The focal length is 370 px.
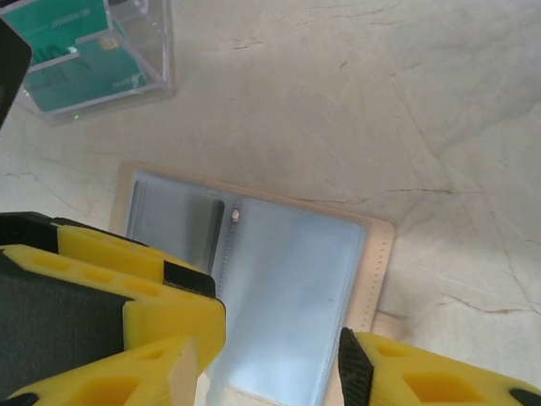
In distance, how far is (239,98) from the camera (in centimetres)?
19.8

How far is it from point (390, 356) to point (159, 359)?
47 millimetres

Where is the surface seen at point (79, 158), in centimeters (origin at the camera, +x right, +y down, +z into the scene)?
(-12.4, -2.9, 23.8)

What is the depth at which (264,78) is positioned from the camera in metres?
0.193

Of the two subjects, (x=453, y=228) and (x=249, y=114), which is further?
(x=249, y=114)

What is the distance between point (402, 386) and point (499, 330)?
0.117 meters

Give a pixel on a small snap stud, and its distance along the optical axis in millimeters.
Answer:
(235, 214), 192 millimeters

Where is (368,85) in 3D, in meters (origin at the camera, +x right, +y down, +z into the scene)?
(0.045, -0.054, 0.174)

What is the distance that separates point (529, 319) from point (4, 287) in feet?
0.587

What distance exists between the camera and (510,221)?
0.501 feet

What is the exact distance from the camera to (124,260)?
13.5cm

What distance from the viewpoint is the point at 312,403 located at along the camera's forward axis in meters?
0.181

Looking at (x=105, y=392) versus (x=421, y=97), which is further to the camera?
(x=421, y=97)

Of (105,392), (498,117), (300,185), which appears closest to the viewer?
(105,392)

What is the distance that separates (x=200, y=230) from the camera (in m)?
0.197

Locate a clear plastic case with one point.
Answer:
(150, 41)

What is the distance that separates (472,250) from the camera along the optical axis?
0.516ft

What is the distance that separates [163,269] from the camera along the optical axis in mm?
139

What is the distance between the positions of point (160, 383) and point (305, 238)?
11.8 centimetres
